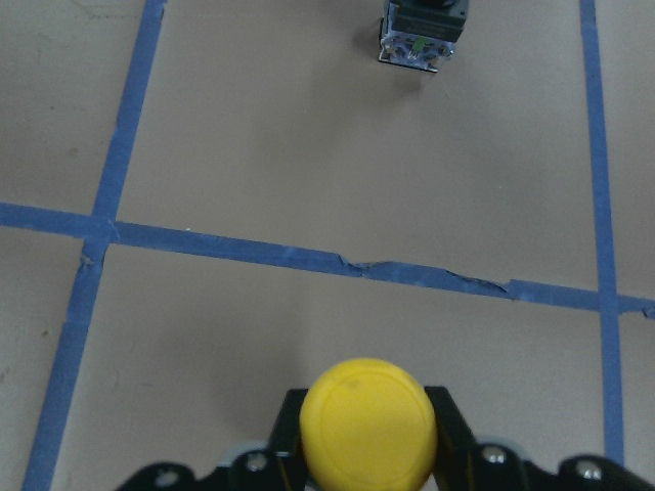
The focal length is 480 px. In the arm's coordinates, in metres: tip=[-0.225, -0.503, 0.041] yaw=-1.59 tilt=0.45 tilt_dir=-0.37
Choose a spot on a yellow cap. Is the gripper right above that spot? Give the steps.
Yellow cap: pixel (366, 414)
Where the gripper would land: (364, 416)
Error right in the image ≈ -0.004 m
Error up in the image ≈ 0.001 m
Image right, in the arm's axes = (cos(yaw), sin(yaw)) = (cos(-1.59), sin(-1.59)) = (-0.019, -1.000)
Image up, in the arm's axes = (-sin(yaw), cos(yaw)) = (1.000, -0.019)
Move = error right × image right + error up × image up = -0.004 × (-0.019, -1.000) + 0.001 × (1.000, -0.019) = (0.001, 0.004) m
Goal = tip + move = (-0.225, -0.503) + (0.001, 0.004) = (-0.224, -0.499) m
Distance to move = √(0.001² + 0.004²) = 0.004 m
Lined up (within 0.02 m)? 0.004 < 0.02, so yes
